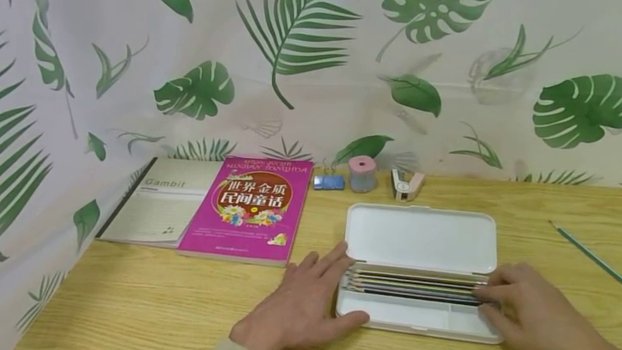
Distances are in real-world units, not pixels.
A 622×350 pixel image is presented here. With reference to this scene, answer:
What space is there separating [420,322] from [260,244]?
0.24 metres

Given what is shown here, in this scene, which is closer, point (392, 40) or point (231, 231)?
point (392, 40)

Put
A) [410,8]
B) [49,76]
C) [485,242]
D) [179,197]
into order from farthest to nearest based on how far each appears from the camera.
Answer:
[179,197] → [485,242] → [410,8] → [49,76]

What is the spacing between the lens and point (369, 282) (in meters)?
0.59

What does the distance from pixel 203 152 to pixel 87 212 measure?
0.23m

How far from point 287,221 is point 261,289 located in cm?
11.8

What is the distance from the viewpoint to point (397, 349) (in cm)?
53.4

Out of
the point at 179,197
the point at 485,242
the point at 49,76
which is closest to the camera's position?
the point at 49,76

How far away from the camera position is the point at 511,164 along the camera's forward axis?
0.70m

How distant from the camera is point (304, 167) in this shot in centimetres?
76.2

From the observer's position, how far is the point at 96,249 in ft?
2.23

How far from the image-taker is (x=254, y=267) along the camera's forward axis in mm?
632

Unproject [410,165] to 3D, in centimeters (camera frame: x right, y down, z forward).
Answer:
(17.0, -1.9, 73.9)

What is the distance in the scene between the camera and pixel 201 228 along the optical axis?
0.68m

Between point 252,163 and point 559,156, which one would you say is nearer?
point 559,156

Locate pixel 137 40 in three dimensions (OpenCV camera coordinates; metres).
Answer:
(-0.237, -0.203, 0.570)

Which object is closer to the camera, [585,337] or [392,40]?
[585,337]

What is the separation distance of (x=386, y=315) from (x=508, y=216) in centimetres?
26.9

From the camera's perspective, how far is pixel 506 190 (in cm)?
71.4

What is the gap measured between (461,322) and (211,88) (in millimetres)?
503

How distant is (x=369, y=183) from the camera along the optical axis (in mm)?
722

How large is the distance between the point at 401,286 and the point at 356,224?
4.34 inches

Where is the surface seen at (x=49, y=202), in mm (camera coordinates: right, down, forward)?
(-303, 35, 506)
